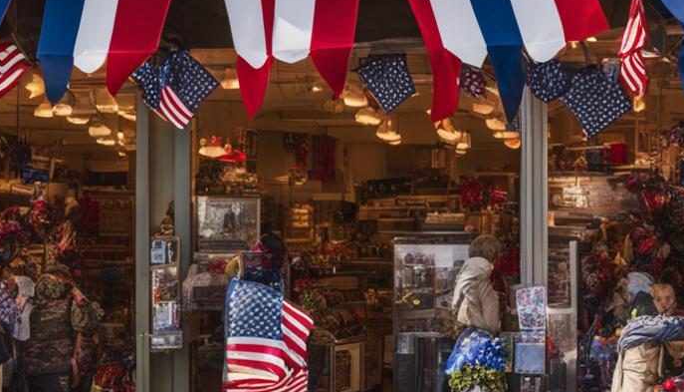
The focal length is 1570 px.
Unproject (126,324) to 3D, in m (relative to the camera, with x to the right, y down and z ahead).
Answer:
(-1.76, 1.05, 12.75)

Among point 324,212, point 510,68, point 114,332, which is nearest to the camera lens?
point 510,68

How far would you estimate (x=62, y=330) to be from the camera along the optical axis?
11.7m

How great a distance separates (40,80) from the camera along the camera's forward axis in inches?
520

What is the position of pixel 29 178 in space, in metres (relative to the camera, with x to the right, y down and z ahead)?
(-2.69, -0.16, 13.38)

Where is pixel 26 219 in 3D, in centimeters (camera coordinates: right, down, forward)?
(-266, 20, 1309)

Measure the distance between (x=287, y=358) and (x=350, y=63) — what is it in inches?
110

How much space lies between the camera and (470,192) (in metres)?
13.4

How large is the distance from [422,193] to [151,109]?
4309 mm

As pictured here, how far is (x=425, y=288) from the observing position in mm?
12720

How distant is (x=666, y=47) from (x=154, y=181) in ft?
13.3

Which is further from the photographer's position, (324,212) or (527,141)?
(324,212)

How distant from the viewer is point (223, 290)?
1216cm

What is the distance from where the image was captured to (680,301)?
1243 cm

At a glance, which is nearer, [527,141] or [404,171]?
[527,141]

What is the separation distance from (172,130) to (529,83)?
110 inches

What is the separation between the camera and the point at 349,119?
46.4ft

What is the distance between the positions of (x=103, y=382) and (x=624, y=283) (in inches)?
164

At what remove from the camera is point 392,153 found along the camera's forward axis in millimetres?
15393

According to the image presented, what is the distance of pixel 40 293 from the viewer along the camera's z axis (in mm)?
11774

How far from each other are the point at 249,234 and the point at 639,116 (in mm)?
3239

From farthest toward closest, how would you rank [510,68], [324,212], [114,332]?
[324,212], [114,332], [510,68]

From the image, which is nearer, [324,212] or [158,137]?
[158,137]
